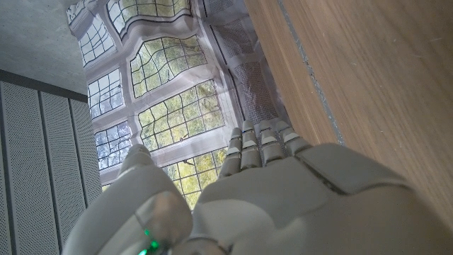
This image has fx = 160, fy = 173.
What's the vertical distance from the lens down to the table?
The camera is 15 centimetres above the table.
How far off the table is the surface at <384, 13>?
The surface at <384, 13> is 0 centimetres above the table.
